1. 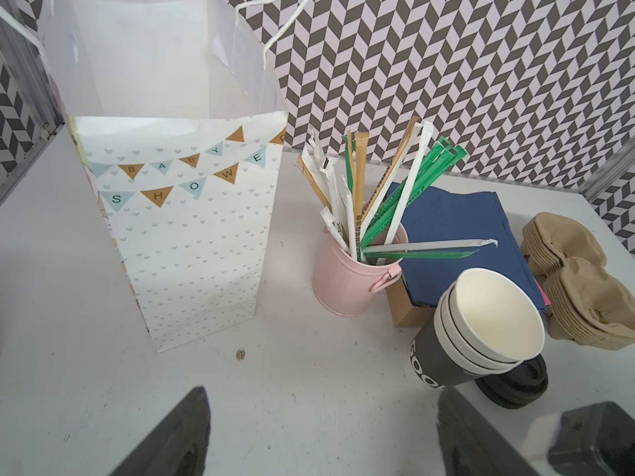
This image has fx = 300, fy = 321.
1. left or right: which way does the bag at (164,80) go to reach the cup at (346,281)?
Right
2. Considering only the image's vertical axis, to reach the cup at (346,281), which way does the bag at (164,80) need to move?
Down
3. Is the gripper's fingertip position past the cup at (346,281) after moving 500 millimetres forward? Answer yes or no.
Yes
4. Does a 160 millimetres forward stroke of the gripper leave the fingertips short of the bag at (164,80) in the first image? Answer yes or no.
Yes
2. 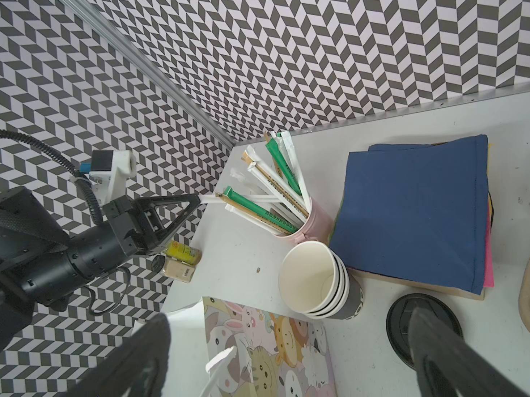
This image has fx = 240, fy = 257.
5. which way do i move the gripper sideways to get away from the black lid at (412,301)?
Left
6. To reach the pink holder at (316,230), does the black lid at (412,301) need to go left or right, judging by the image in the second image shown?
Left
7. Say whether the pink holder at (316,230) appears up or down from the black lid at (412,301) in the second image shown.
Up
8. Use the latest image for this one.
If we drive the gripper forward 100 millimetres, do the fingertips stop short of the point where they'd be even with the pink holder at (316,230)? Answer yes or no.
Yes
